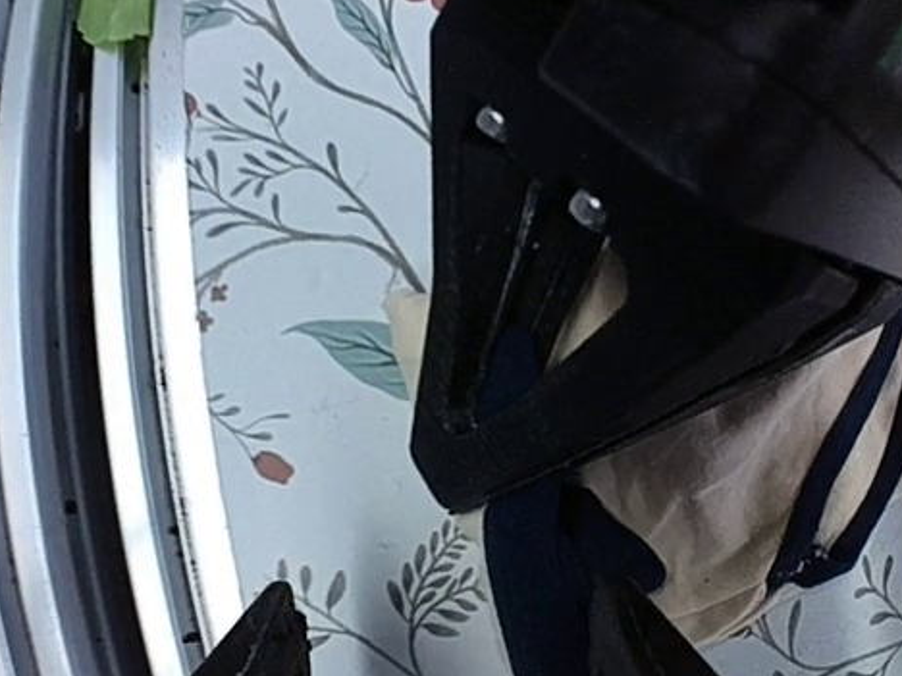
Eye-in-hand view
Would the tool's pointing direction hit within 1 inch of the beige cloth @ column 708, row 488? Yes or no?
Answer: No
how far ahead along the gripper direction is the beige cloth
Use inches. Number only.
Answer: 0.9
